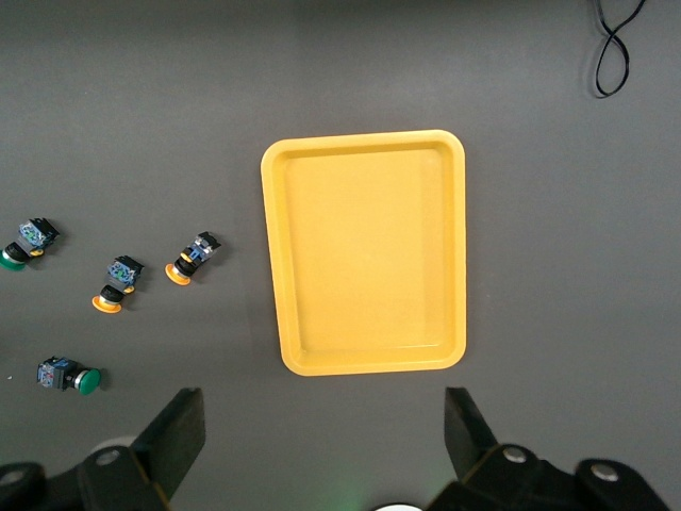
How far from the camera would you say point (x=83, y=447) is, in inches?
Depth: 26.3 inches.
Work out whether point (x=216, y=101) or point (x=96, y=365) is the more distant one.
That would be point (x=96, y=365).
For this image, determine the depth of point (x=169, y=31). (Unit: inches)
Point (x=169, y=31) sits about 21.0 inches away.
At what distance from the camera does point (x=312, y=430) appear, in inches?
That's 25.7 inches.
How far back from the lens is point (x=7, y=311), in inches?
Estimated at 24.5 inches.
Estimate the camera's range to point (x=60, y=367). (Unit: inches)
24.1 inches from the camera.
